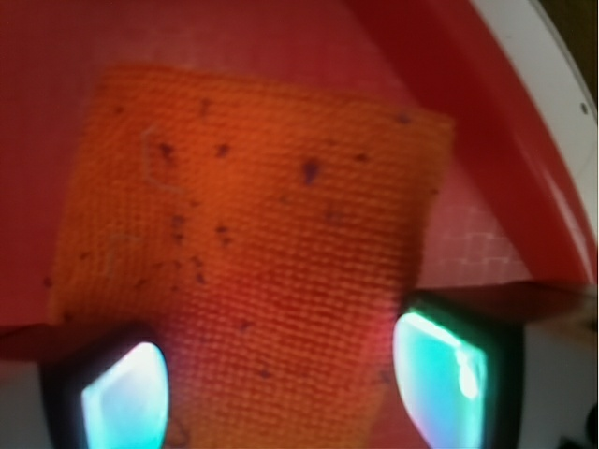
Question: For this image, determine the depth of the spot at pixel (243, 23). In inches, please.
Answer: Its depth is about 2.7 inches.

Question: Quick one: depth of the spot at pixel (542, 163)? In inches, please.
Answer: 2.8 inches or so.

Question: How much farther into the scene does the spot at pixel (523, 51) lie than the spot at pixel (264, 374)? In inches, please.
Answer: The gap is 1.0 inches.

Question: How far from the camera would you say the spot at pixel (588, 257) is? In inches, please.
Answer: I'd say 3.2 inches.

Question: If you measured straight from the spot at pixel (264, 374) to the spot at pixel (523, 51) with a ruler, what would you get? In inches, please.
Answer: About 4.7 inches apart.

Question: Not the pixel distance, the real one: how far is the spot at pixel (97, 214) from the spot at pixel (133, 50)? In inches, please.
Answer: Around 1.5 inches.

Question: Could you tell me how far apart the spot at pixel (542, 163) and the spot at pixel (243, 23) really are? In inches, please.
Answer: Estimated: 3.2 inches.

